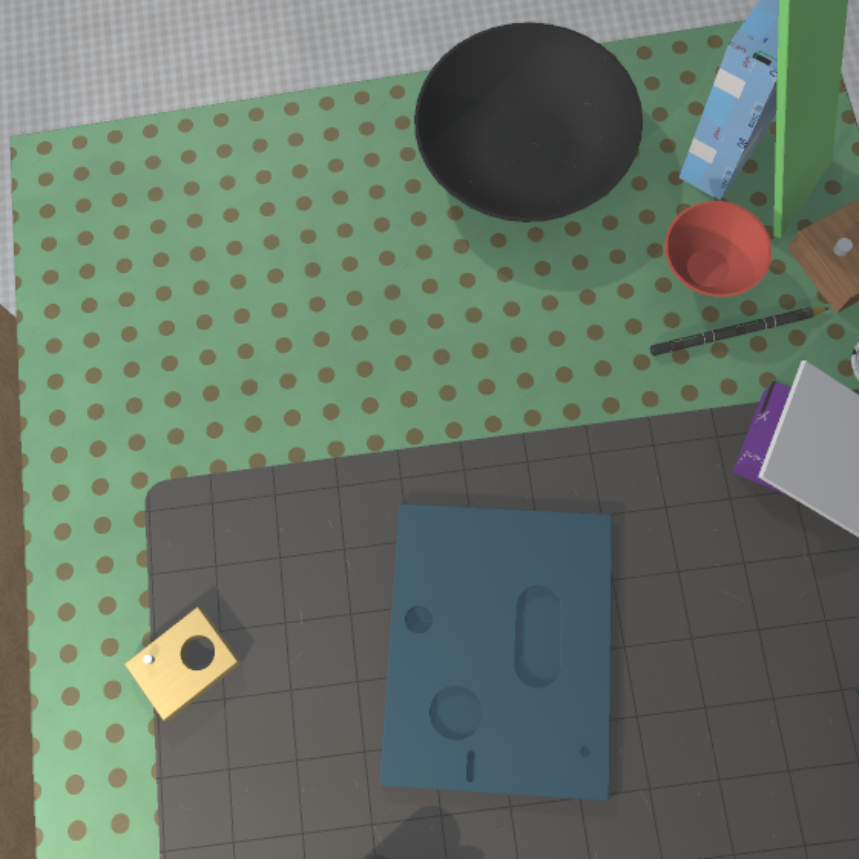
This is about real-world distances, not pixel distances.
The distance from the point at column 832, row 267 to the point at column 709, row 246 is 96mm.
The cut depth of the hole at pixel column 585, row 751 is 4mm.
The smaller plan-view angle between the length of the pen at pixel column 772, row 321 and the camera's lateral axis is 13°.
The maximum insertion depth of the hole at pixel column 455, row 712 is 5mm.
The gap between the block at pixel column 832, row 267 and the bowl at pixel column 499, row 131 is 142mm.
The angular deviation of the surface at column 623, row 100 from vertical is 32°.
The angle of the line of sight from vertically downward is 17°.
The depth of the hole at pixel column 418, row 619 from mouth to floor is 7mm.
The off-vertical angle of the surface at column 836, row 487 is 65°.
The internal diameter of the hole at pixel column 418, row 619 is 21mm.
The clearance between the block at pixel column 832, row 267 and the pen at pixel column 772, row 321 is 4mm.
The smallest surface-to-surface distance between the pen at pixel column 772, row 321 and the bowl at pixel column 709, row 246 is 28mm.
